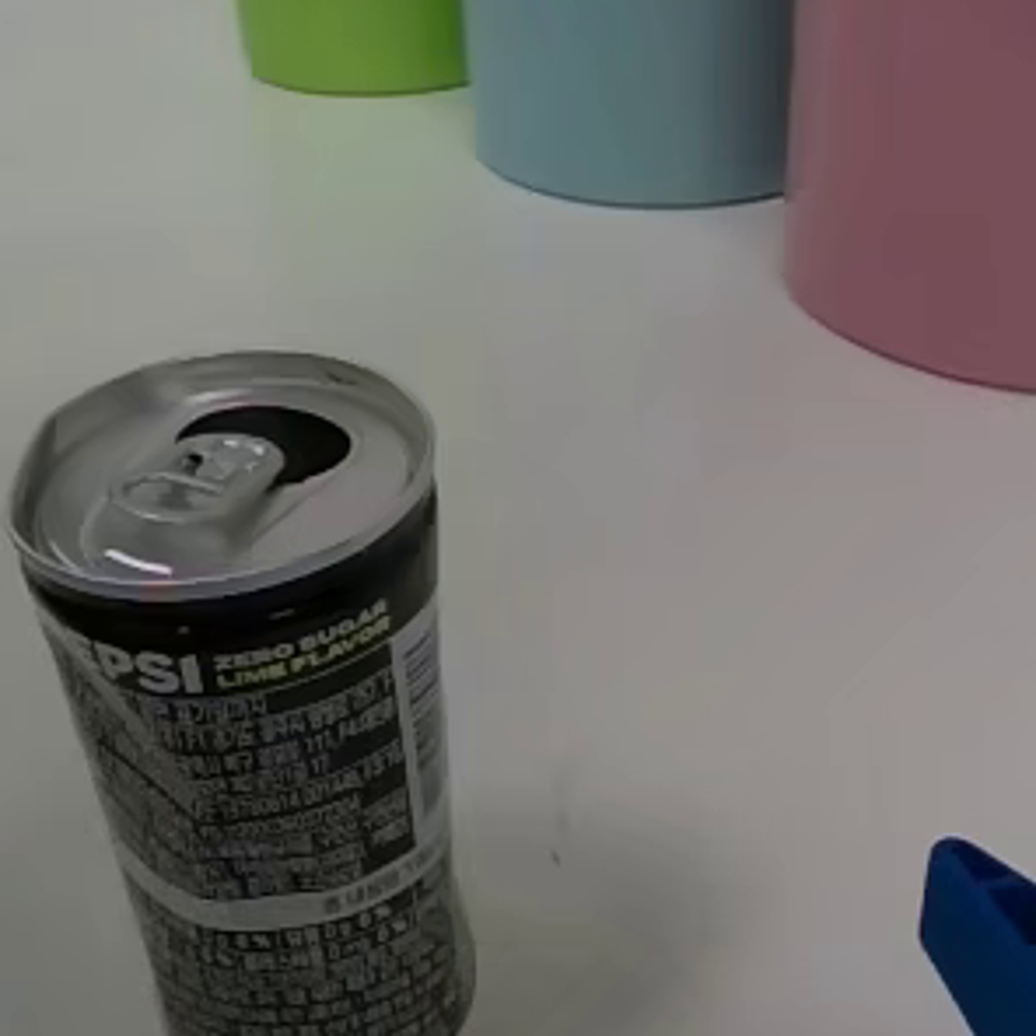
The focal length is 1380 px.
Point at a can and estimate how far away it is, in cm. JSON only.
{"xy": [243, 617], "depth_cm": 15.0}
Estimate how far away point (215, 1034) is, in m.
0.199
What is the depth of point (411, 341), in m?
0.407
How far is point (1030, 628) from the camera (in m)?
0.284
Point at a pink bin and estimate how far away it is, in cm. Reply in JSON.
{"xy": [1030, 71], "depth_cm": 31.7}
